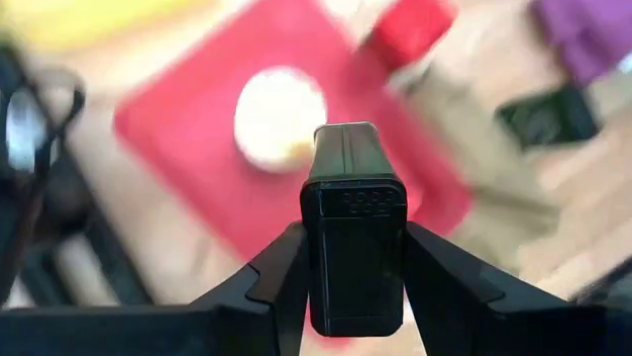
> Would point (x=171, y=36) be more than 10 centimeters from the camera in this shot?
yep
> Would point (x=585, y=285) be more than 70 centimeters from the camera in this shot?
nope
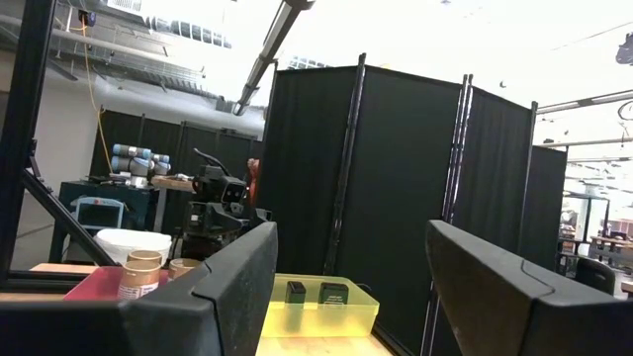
> Would point (x=559, y=38) be more than 400 centimeters from the camera in this shot?
nope
> Would point (x=589, y=107) be more than 590 centimeters from the camera in this shot?
nope
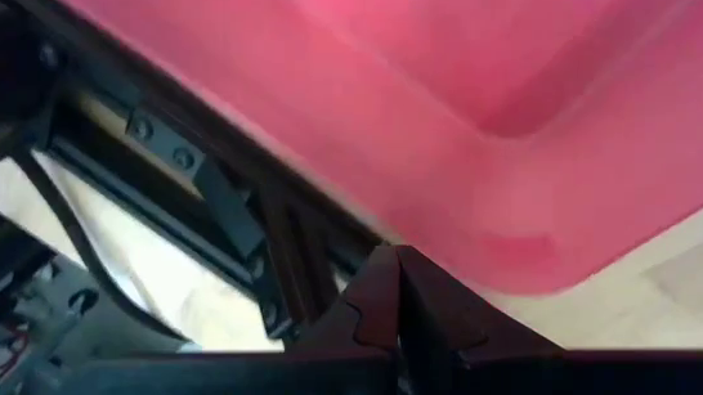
> Would point (x=260, y=34) be more than 20 centimeters from the camera in this shot?
nope
> Would point (x=670, y=360) be more than 2 centimeters from the camera in this shot?
yep
